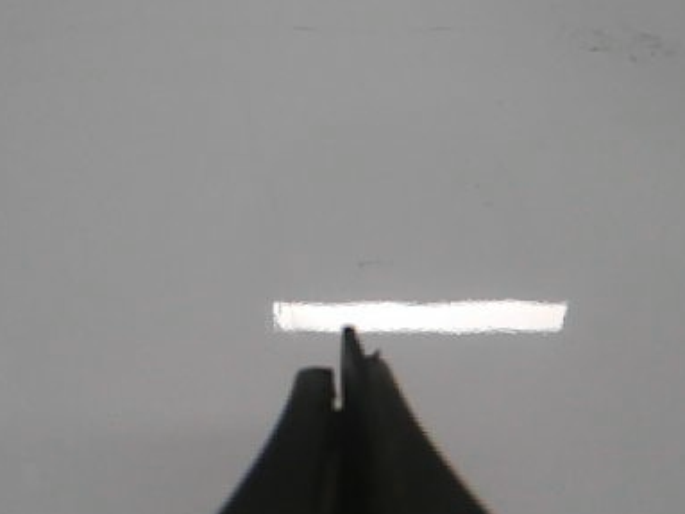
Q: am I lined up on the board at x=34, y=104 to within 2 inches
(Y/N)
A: N
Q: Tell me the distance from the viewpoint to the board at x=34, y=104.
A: 14.1 inches.
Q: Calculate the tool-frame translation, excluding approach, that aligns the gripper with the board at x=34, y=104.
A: 4.9 inches left; 0.9 inches down.
